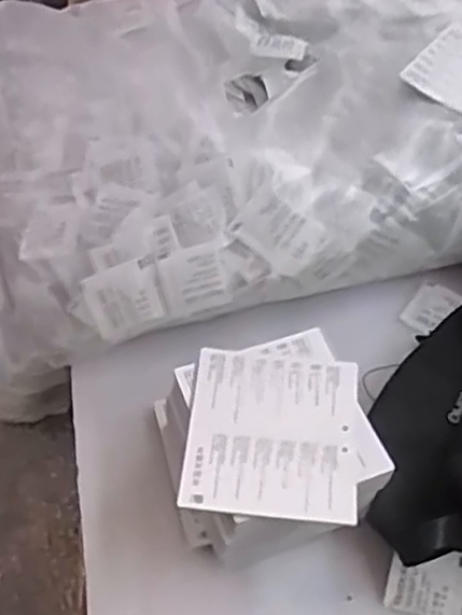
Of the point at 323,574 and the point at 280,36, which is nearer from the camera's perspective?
the point at 323,574

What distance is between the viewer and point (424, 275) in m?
0.57

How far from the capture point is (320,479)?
397 millimetres

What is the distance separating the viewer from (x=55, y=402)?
137.5 centimetres

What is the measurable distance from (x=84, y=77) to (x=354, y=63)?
7.96 inches

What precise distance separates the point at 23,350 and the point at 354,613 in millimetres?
259

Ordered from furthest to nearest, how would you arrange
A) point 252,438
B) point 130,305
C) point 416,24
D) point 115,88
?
point 416,24 > point 115,88 > point 130,305 > point 252,438

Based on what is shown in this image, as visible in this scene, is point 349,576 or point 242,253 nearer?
point 349,576

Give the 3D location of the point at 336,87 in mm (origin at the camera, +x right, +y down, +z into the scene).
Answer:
(75, -154, 567)

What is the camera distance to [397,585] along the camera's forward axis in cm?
42.6

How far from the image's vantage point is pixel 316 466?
1.321ft

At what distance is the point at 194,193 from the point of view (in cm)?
50.7

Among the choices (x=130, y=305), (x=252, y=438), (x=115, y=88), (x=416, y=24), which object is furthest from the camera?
(x=416, y=24)

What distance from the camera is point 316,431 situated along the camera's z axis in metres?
0.42

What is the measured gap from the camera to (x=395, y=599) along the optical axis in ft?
1.39

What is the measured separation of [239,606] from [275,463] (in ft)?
0.28

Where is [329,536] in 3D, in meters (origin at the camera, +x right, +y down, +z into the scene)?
(0.056, 0.132, 0.439)

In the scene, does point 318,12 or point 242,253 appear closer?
point 242,253

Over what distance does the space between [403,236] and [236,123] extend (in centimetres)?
13.6

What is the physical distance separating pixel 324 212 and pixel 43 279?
0.18 meters

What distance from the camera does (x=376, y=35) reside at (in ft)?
2.07

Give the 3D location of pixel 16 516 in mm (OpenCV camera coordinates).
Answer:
(-356, 349, 1277)

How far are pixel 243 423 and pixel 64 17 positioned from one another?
388 millimetres
